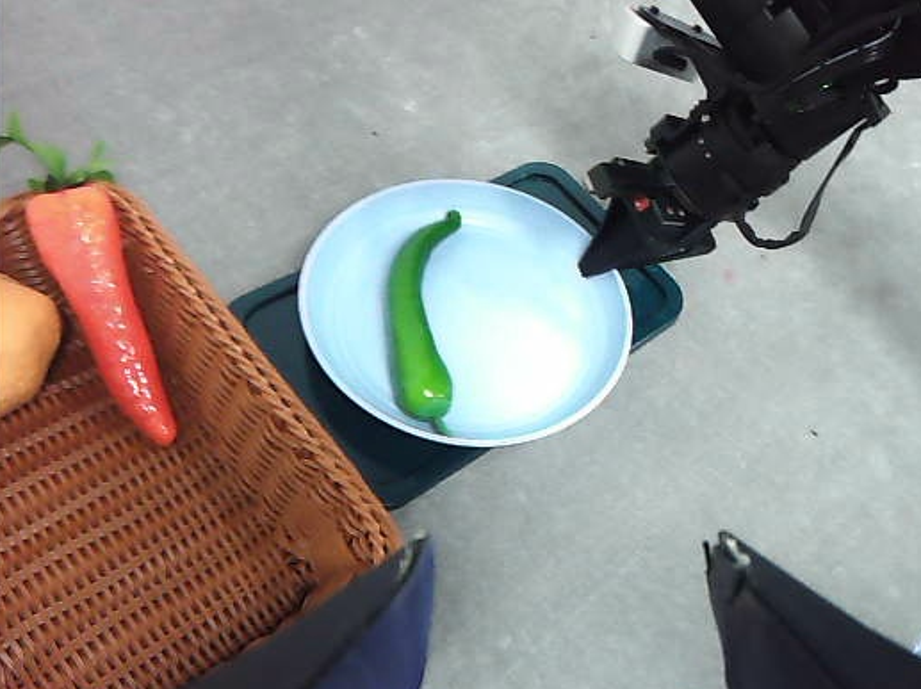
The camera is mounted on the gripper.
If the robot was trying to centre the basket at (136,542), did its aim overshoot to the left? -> no
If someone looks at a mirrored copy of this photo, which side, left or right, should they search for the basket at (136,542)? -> right
